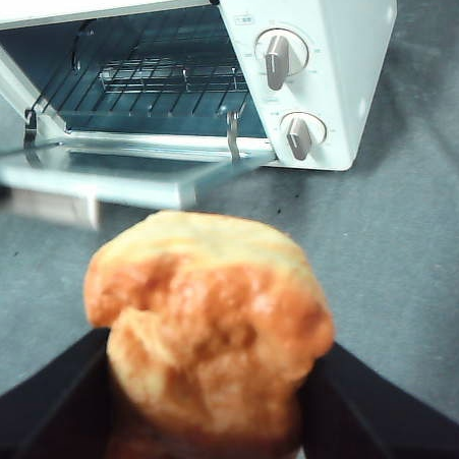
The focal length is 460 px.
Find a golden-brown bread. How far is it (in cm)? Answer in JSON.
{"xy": [205, 318], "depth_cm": 8.1}
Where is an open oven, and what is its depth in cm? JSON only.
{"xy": [337, 32], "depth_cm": 30.0}
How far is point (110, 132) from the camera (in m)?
0.521
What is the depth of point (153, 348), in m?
0.085
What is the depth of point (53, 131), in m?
0.534
